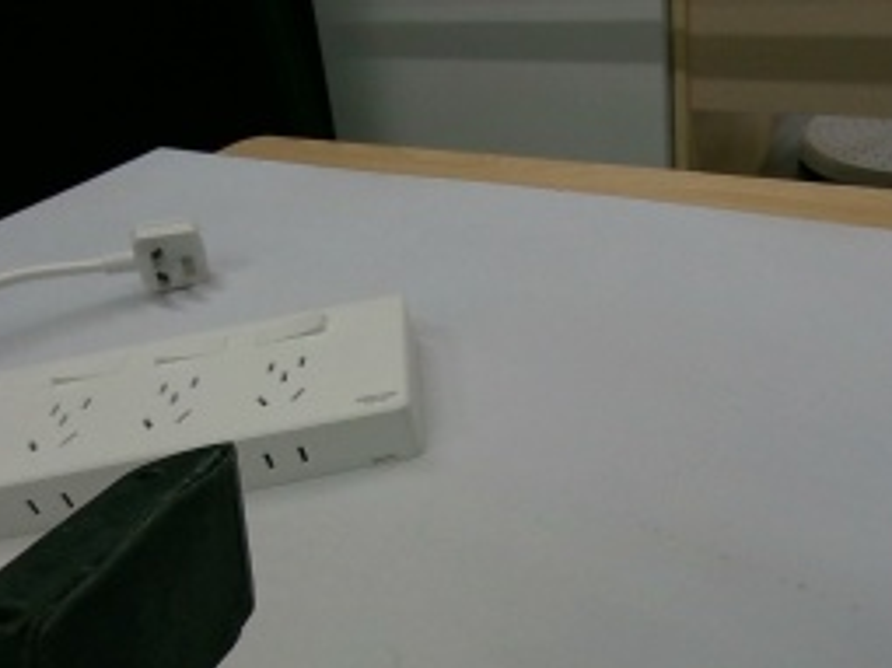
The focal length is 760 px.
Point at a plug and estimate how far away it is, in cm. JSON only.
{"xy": [169, 239], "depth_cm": 40.9}
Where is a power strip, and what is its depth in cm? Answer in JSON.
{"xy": [15, 442], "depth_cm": 28.6}
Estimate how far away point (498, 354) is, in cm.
33.4
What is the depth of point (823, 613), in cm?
21.1
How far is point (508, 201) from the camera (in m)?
0.47
